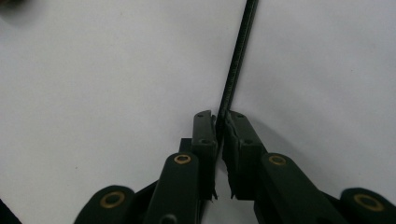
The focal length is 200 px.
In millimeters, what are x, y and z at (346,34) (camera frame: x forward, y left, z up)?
(107, -79, 42)

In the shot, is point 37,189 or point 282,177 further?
point 37,189

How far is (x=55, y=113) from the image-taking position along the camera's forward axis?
116mm

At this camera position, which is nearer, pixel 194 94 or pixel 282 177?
pixel 282 177

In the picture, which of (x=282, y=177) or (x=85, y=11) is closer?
(x=282, y=177)

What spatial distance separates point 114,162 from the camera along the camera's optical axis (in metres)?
0.110

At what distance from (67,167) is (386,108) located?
0.171 m

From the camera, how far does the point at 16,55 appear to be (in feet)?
0.398

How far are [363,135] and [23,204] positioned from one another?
184mm

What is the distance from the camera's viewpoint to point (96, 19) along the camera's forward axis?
12.0cm

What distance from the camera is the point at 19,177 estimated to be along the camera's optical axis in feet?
0.373

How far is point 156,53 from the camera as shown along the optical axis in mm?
115

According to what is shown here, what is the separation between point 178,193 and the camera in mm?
50

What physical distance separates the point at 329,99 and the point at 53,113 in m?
0.152

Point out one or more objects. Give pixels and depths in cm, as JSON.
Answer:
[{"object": "chopstick", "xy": [238, 51], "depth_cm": 11.1}]

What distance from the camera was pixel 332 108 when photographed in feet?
0.342

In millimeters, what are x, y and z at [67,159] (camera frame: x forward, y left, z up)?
(113, 73, -26)

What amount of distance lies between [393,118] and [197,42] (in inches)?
4.24
